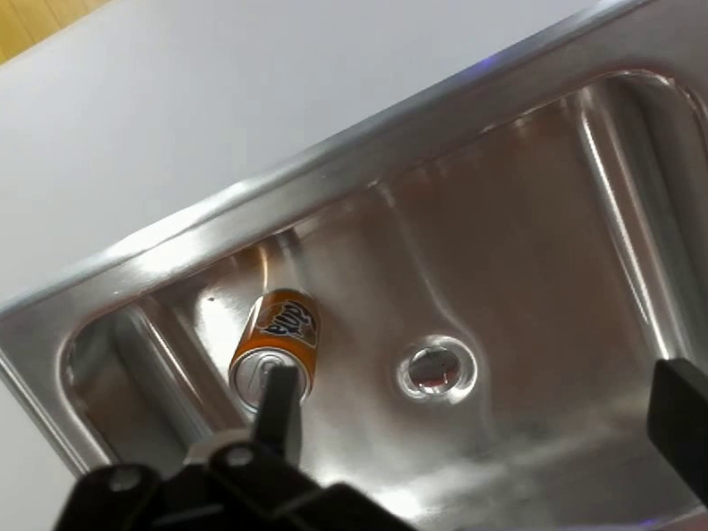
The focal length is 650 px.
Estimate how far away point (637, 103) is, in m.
0.411
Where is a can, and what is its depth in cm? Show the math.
Pixel: (280, 333)
Opposite edges: (237, 344), (316, 356)
Apparent size = sqrt((316 - 237)^2 + (356 - 344)^2) = 80 px
True size: about 5.4 cm
Distance from the camera = focal length * true size / apparent size = 650 * 5.4 / 80 = 43.9 cm
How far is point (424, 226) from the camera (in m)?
0.495
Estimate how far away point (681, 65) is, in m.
0.342
